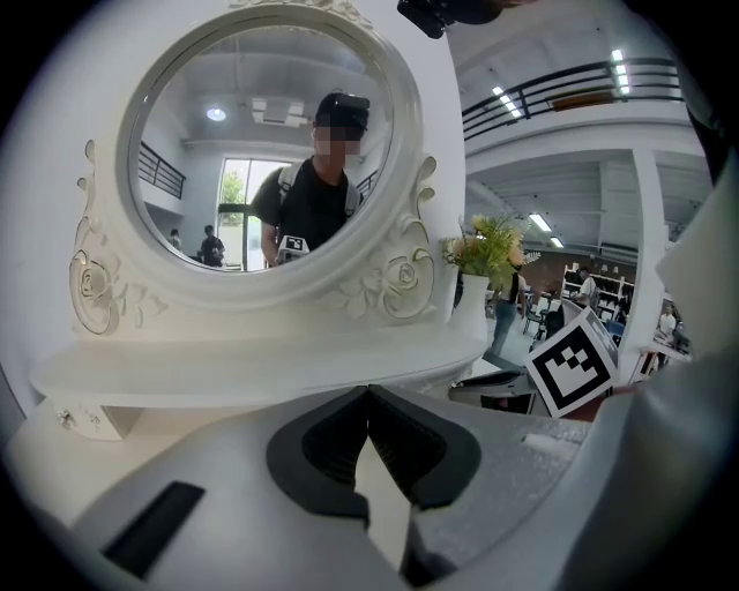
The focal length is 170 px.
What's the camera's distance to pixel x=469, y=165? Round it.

Pixel x=469, y=165 sits about 189 centimetres away.

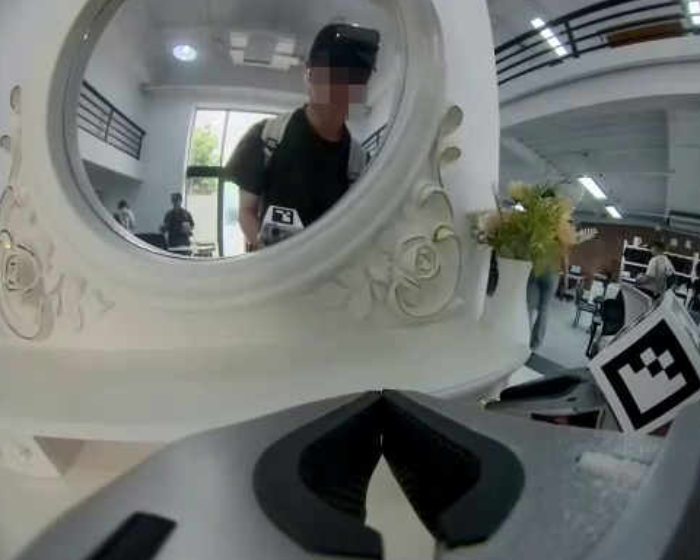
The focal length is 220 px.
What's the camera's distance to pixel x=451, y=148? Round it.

Pixel x=451, y=148 sits about 25 centimetres away.

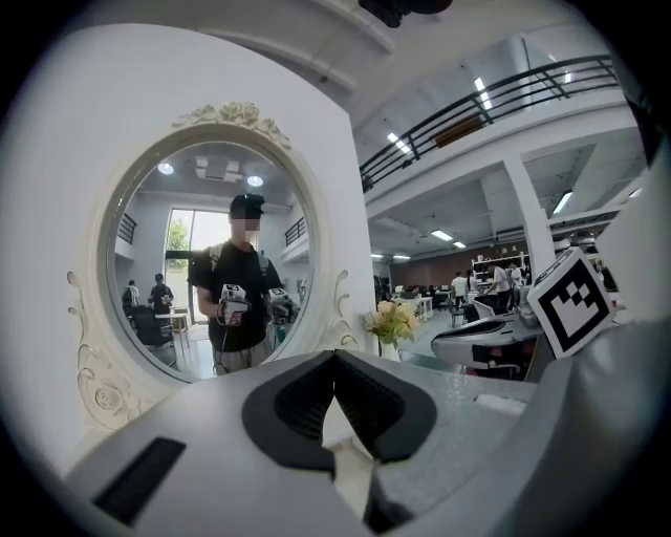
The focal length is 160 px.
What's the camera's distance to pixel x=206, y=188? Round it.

Pixel x=206, y=188 sits about 27 centimetres away.

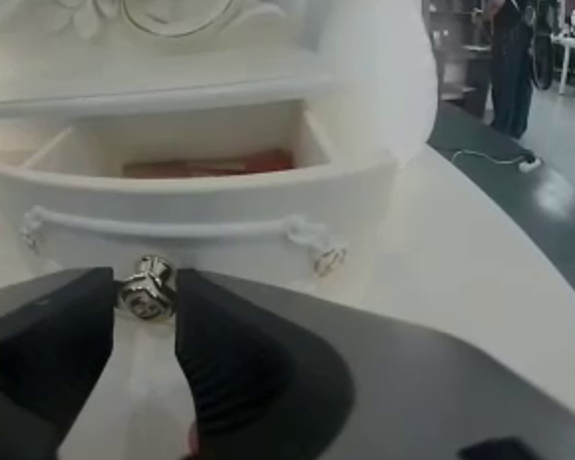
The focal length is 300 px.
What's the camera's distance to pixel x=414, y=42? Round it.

Pixel x=414, y=42 sits about 19 centimetres away.

